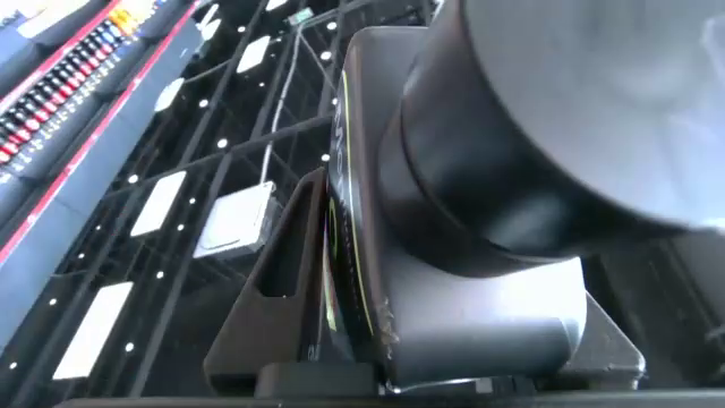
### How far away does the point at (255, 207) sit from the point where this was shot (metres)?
The range from the camera to the point at (255, 207) is 3.741 metres.

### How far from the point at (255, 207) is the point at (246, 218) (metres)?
Between the point at (246, 218) and the point at (255, 207), the distance is 0.135 metres.

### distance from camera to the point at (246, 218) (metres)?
The point at (246, 218) lies at roughly 3.704 metres from the camera.

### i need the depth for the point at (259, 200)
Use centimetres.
From the viewpoint of this photo, the point at (259, 200) is 377.1 centimetres away.

